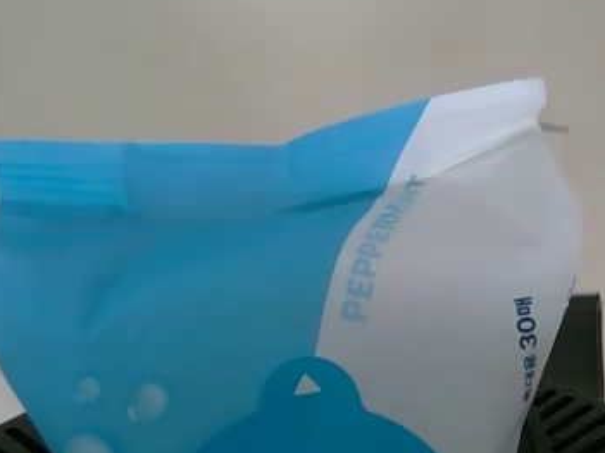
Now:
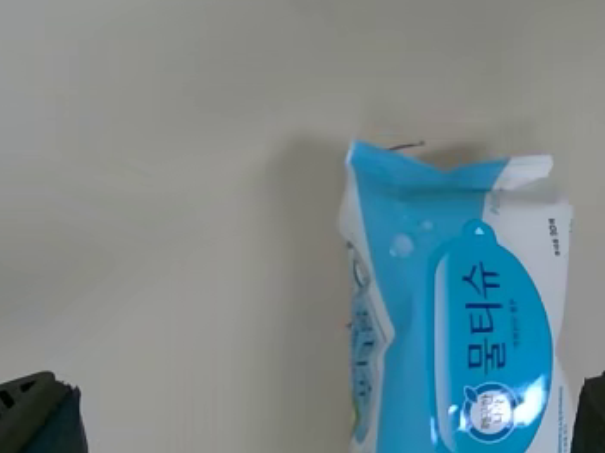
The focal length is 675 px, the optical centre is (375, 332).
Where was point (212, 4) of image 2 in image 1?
out of view
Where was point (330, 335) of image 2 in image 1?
hidden
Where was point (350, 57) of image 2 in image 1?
out of view
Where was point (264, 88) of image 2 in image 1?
out of view
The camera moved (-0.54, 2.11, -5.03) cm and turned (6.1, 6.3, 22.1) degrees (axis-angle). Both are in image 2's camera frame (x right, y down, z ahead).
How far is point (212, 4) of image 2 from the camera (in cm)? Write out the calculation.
In image 1: out of view, so can't triangulate
Depth by eye ≈ 26.2 cm
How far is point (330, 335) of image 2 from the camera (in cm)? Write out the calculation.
In image 1: hidden, so can't triangulate
Depth by eye ≈ 26.7 cm
